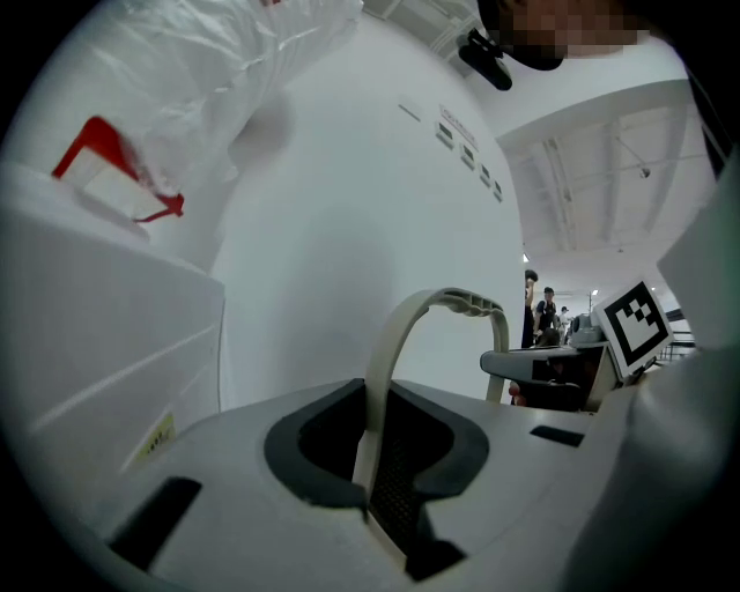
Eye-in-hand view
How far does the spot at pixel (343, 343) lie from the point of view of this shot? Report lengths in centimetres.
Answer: 26cm
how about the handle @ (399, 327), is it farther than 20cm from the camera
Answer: no
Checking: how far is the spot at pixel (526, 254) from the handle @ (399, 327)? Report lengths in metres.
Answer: 6.47m
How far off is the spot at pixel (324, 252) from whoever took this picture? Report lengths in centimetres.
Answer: 25cm
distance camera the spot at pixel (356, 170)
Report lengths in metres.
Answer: 0.29m
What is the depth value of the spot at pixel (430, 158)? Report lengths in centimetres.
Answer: 40cm
